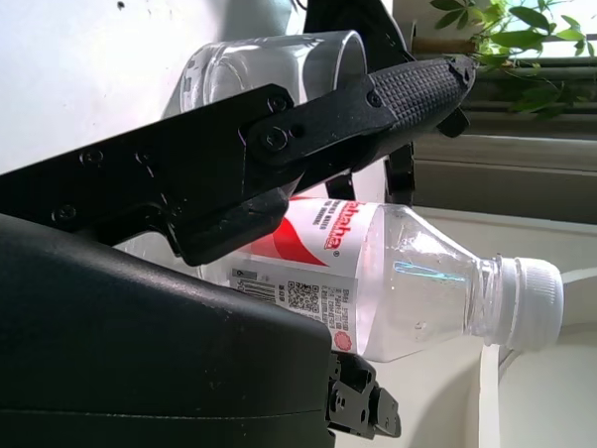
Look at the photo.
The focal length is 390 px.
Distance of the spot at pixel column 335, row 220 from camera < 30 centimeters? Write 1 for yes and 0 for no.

1

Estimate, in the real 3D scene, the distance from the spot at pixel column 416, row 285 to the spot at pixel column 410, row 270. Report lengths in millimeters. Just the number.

7

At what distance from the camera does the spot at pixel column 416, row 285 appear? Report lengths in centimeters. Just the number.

15.7

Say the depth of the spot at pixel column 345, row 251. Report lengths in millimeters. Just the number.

156

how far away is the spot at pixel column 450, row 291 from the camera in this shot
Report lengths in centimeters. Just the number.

15.8

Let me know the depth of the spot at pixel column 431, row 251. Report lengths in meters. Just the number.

0.163

